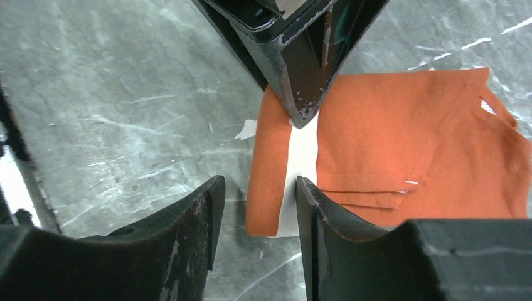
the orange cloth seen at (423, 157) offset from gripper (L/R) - right by 4.1 inches
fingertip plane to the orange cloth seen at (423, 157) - 1.1 inches
